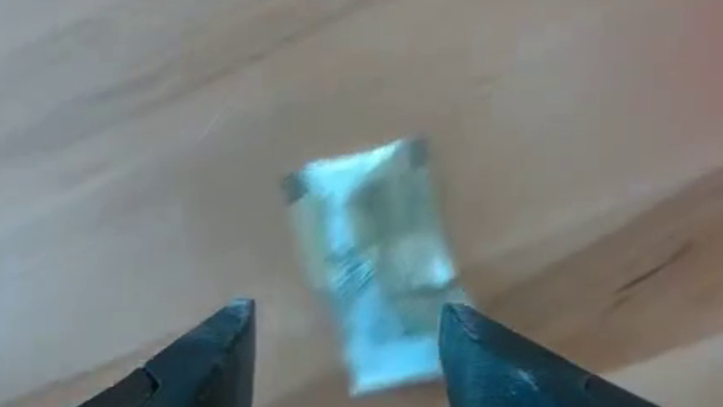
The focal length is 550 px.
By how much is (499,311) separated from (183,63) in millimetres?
97

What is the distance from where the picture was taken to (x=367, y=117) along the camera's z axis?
128 millimetres

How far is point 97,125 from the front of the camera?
121mm

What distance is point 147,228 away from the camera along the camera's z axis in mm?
126

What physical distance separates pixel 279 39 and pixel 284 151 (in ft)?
0.081

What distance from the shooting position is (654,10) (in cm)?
13.3

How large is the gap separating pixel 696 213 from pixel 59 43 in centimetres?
15.6

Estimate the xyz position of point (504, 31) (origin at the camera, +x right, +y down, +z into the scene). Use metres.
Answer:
(0.032, -0.038, 0.129)

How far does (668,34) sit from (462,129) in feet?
0.167

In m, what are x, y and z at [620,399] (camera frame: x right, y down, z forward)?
(0.032, 0.025, 0.070)

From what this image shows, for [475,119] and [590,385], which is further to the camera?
[475,119]

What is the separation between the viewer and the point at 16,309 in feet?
0.413

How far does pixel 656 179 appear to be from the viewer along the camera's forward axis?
0.461 feet

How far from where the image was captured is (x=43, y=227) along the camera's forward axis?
123 mm

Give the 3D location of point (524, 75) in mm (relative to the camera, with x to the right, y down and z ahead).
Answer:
(37, -29, 131)

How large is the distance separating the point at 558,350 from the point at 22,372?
0.455 feet

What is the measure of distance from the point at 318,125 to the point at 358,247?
0.098ft

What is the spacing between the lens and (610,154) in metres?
0.138

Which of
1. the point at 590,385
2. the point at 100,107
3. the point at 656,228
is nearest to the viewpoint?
the point at 590,385

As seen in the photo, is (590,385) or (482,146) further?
(482,146)

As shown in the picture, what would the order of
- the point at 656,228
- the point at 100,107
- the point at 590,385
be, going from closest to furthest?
the point at 590,385 → the point at 100,107 → the point at 656,228

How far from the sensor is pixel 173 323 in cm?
13.2
